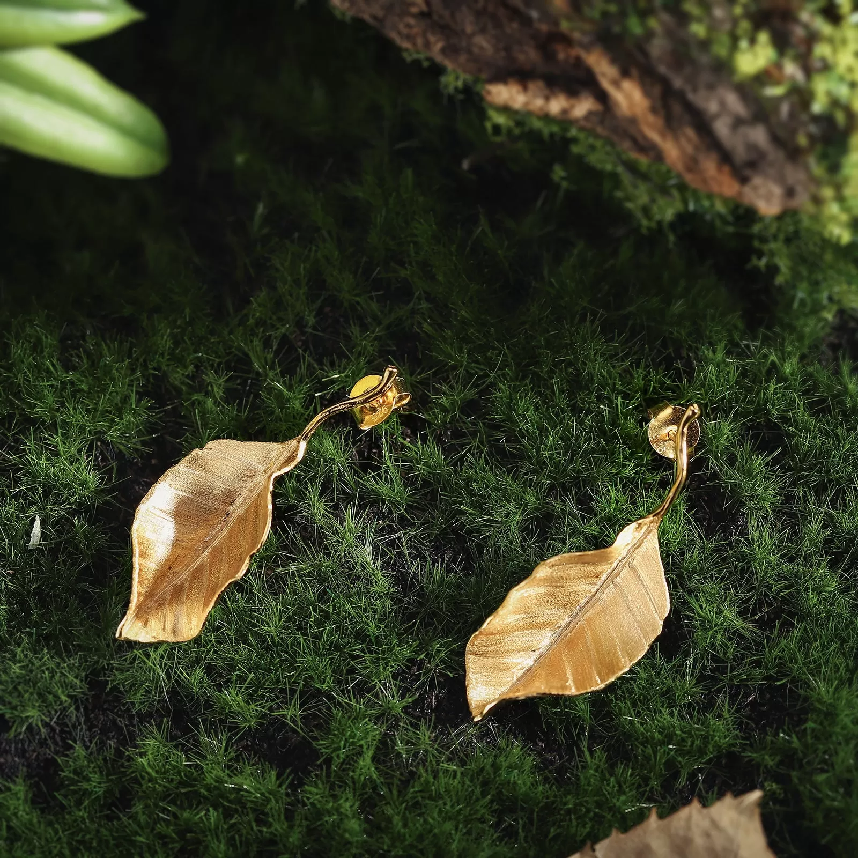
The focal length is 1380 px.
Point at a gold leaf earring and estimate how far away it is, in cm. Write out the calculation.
Pixel: (583, 603)
Endpoints: (478, 718), (699, 409)
Size in pixels = √((699 - 478)² + (718 - 409)²) = 380 px
Real size ≈ 4.1 cm
Depth = focal length · real size / size in pixels = 1380 · 4.1 / 380 = 14.9 cm
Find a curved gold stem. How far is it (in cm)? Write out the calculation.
Pixel: (680, 460)
Endpoints: (663, 517), (694, 402)
Size in pixels = √((694 - 663)² + (517 - 402)²) = 119 px
Real size ≈ 1.3 cm
Depth = focal length · real size / size in pixels = 1380 · 1.3 / 119 = 15.1 cm
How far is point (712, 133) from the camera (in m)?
0.146
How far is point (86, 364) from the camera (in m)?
0.167
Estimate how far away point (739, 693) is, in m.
0.156
